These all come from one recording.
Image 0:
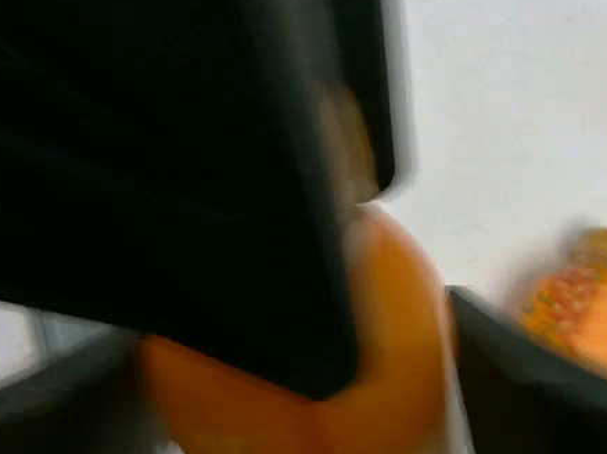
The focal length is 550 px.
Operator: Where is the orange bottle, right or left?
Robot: right
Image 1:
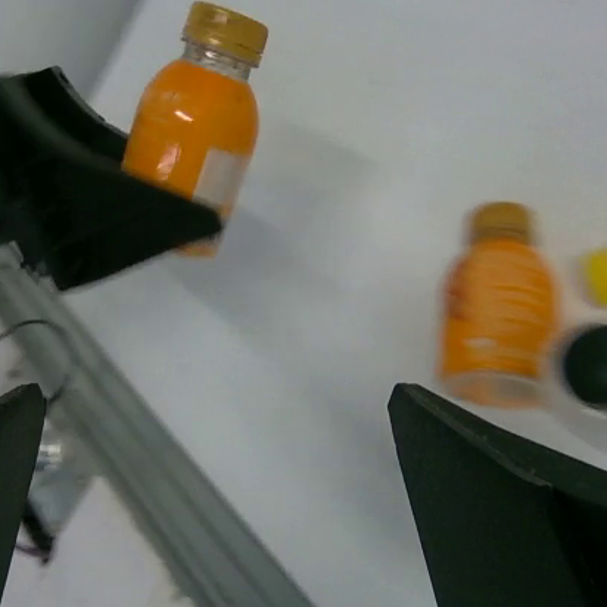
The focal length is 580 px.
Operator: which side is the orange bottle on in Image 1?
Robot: left
